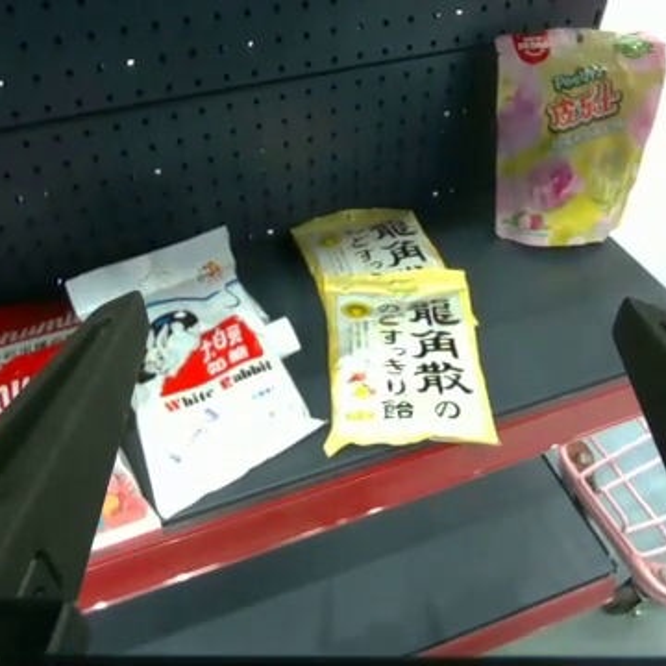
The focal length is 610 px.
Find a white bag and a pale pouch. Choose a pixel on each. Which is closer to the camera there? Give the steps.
White bag: at (202, 370), depth ~ 47.2 cm
Pale pouch: at (576, 128), depth ~ 57.8 cm
Compare the depths: 47.2 < 57.8
Answer: white bag
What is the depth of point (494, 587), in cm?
79.0
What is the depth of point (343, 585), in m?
0.787
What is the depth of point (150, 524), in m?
0.427
